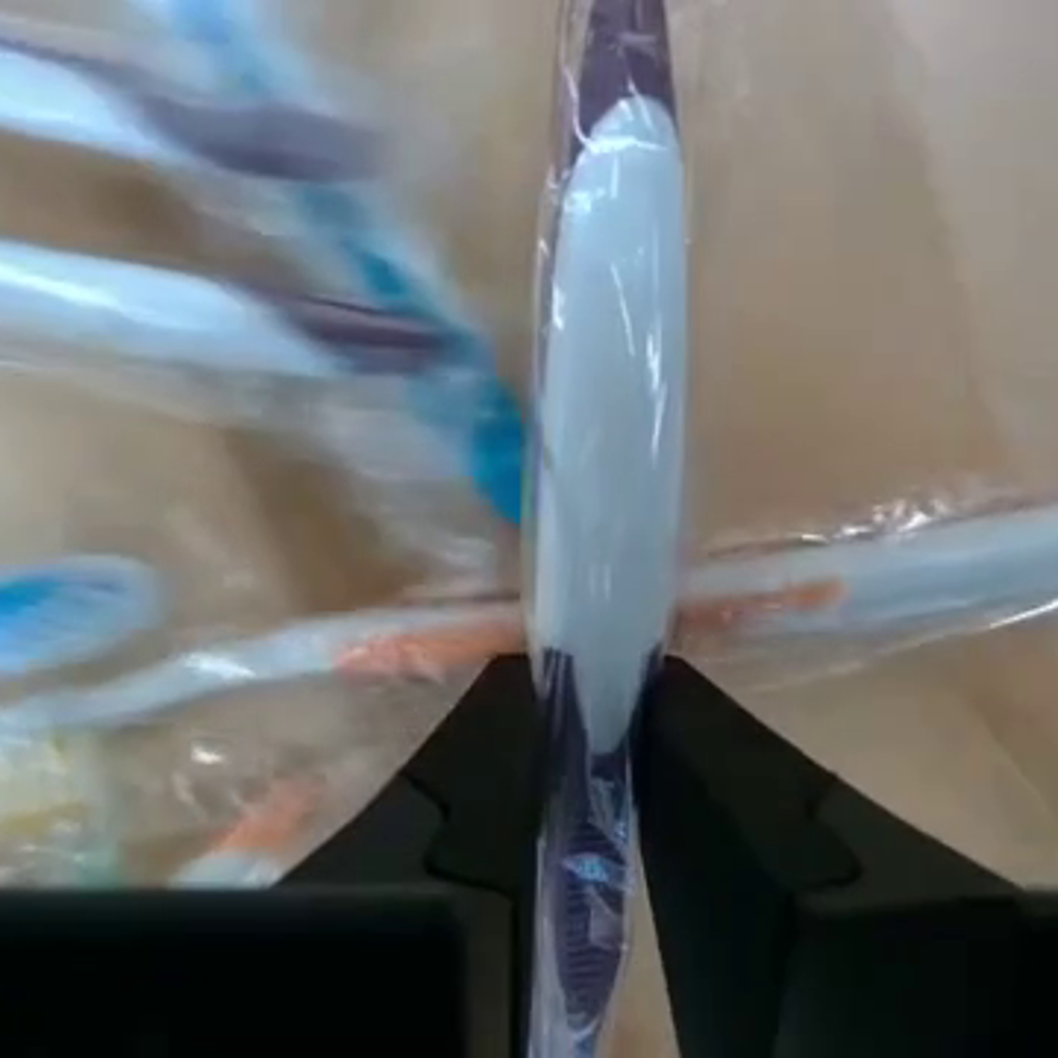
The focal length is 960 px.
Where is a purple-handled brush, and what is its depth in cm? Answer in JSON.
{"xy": [609, 351], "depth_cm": 10.1}
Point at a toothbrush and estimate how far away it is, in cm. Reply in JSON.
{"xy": [174, 318], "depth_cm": 10.9}
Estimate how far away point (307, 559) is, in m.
0.118
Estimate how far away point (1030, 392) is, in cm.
10.3
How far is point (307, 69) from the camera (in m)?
0.103
